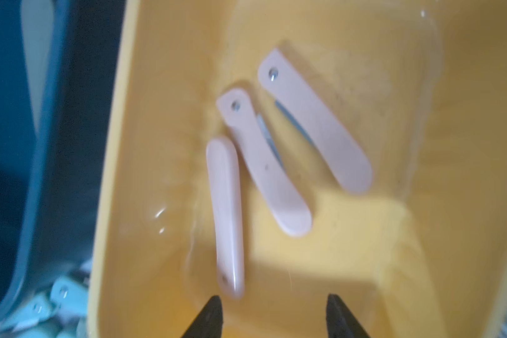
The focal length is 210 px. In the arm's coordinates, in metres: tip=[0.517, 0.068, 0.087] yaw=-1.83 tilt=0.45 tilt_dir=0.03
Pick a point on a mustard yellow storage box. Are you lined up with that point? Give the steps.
Mustard yellow storage box: pixel (135, 163)
Where the gripper would land: (286, 262)
Offset right in the picture ≈ -0.065 m
Offset up in the picture ≈ 0.060 m
Picture right, in the arm's axes = (cos(yaw), sin(yaw)) = (cos(-1.83), sin(-1.83)) = (-0.256, -0.967)
Picture up, in the arm's axes = (-sin(yaw), cos(yaw)) = (0.967, -0.256)
Move = offset right × picture right + offset up × picture up = -0.065 × (-0.256, -0.967) + 0.060 × (0.967, -0.256) = (0.075, 0.047) m
New position = tip + move = (0.517, 0.068) + (0.075, 0.047) = (0.592, 0.115) m
Length of the move = √(0.075² + 0.047²) = 0.089 m
Lined up (within 0.02 m)? 0.089 ≥ 0.02, so no
